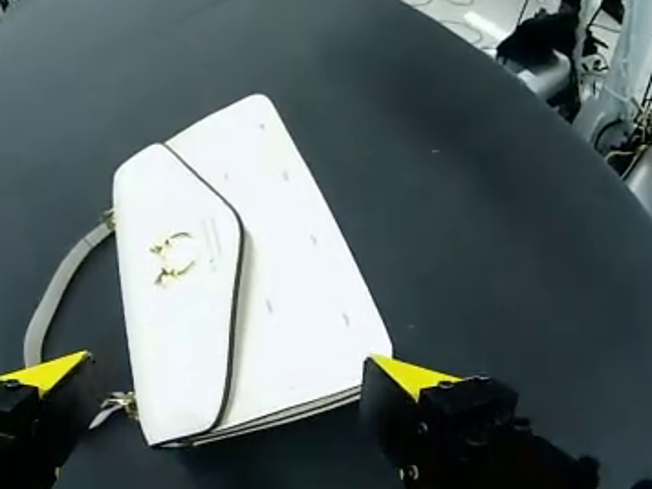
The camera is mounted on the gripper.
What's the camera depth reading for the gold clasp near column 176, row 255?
21.1 centimetres

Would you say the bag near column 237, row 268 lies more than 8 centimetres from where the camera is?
yep

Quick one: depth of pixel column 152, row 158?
25.0 centimetres

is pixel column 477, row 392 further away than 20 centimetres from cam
nope

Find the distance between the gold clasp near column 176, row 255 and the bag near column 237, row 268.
4.1 centimetres

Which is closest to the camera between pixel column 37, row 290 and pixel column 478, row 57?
pixel column 37, row 290

